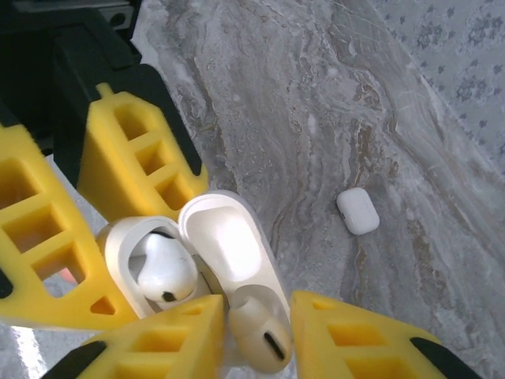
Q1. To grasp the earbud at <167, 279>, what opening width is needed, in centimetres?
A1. 1.4 centimetres

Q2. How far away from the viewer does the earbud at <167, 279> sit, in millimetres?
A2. 81 millimetres

